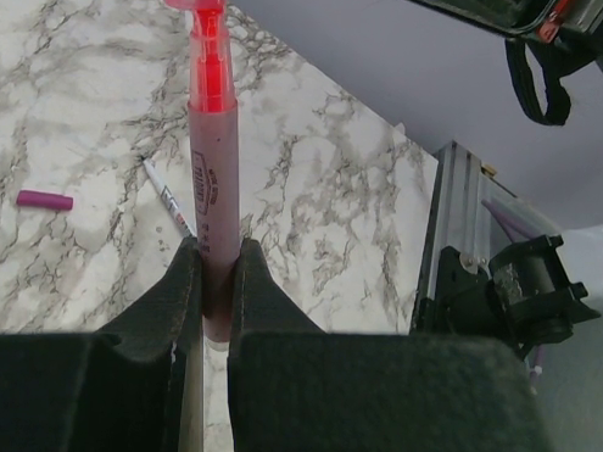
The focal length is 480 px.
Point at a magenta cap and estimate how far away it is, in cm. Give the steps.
Location: (50, 201)
Edges: (18, 197), (72, 204)
Apparent size = √((72 - 18)² + (204 - 197)²) = 54 px
Physical size ≈ 4.1 cm
Distance from the camera = focal length · physical size / apparent size = 480 · 4.1 / 54 = 36.4 cm
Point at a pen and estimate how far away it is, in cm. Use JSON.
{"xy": [161, 187], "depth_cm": 44.2}
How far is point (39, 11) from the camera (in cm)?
49.1
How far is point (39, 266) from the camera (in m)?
0.358
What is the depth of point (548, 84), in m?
0.207
